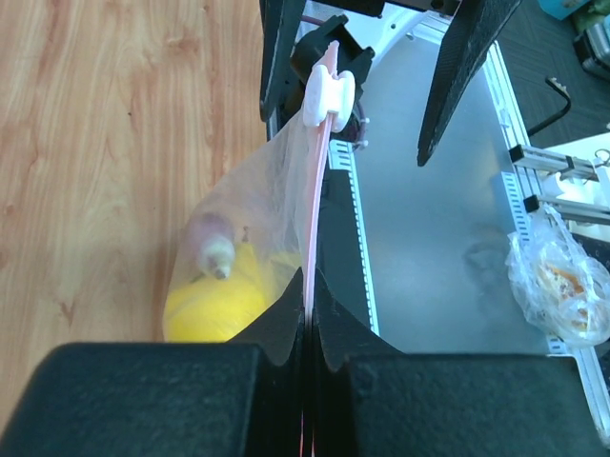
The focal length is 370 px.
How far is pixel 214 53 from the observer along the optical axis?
0.51 m

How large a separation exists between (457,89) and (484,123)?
69.0 cm

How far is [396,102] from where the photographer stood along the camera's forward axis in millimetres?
640

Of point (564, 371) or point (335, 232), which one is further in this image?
point (335, 232)

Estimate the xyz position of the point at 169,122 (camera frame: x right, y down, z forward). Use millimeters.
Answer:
(-171, -131, 446)

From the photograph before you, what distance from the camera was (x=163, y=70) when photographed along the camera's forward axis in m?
0.47

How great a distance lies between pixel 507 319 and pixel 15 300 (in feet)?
2.09

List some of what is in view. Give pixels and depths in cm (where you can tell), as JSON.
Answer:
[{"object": "white slider", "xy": [329, 88]}, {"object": "yellow fruit", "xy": [214, 307], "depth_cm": 24.1}]

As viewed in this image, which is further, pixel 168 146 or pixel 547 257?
pixel 547 257

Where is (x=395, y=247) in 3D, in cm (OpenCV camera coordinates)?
(12.0, 2.3, 53.3)

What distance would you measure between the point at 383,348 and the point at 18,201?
1.328 feet

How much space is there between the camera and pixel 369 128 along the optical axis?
0.59 metres

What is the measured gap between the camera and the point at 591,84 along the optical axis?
3.18 m

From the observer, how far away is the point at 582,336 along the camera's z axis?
54.6cm

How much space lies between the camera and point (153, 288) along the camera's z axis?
0.38 metres

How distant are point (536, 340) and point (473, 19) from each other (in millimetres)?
616

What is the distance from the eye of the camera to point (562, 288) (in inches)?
23.17
